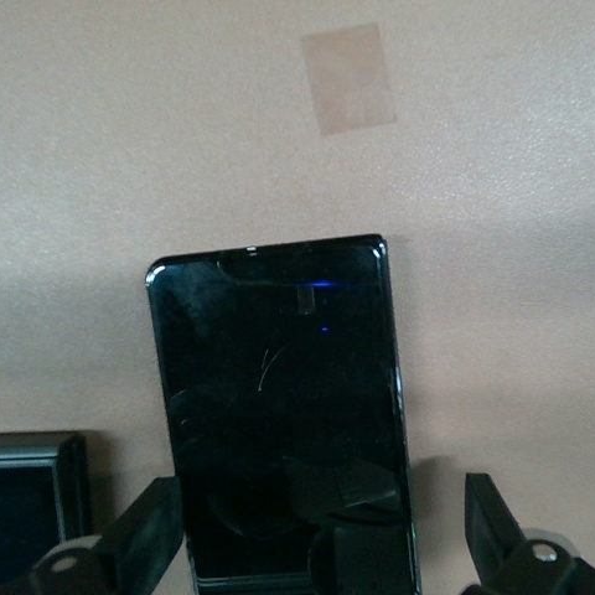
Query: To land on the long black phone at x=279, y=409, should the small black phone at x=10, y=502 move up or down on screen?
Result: up
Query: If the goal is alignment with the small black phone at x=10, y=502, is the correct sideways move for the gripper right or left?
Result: left
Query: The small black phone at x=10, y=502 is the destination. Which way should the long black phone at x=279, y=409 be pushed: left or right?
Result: left
